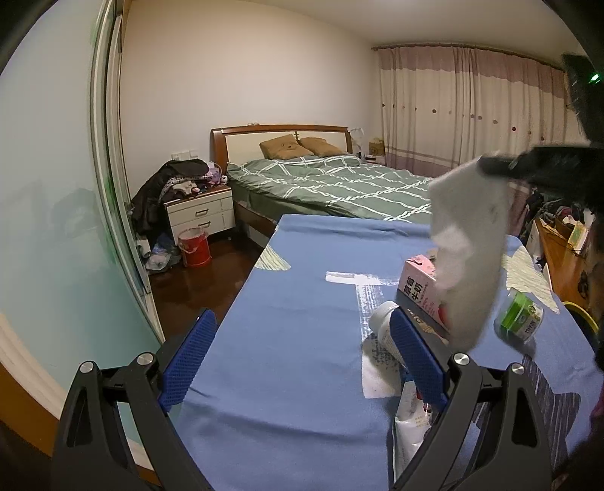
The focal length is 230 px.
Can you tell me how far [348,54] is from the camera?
2.424 metres

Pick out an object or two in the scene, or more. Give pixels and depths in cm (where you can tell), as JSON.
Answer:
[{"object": "white plastic bag", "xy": [410, 434], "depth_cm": 12.1}, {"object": "green-labelled cup", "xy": [519, 315]}, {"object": "pink milk carton", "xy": [419, 291], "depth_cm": 27.3}, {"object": "blue tablecloth", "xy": [295, 340], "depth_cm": 24.2}, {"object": "white bottle", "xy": [385, 329]}, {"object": "white paper towel", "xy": [468, 249]}]

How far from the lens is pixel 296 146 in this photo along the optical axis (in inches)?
91.22

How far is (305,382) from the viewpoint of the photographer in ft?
0.638

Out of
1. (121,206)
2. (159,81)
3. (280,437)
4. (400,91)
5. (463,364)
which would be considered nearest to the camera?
(463,364)

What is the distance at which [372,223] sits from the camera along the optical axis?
0.479 metres

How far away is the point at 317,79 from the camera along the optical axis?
2.365 m

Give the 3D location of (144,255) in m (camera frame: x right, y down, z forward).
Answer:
(-1.226, 0.049, 1.540)

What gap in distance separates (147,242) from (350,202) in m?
1.551

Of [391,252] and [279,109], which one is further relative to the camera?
[279,109]

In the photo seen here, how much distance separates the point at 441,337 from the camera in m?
0.228

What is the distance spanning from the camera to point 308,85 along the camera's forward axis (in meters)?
2.327

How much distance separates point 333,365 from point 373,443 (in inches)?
3.68

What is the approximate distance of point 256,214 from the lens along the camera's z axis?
5.630 feet

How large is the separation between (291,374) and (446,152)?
131.49 inches

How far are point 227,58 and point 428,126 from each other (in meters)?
2.672

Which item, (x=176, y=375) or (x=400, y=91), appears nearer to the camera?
(x=176, y=375)

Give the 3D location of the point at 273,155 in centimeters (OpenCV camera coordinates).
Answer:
(-26.0, -93.1, 216.2)
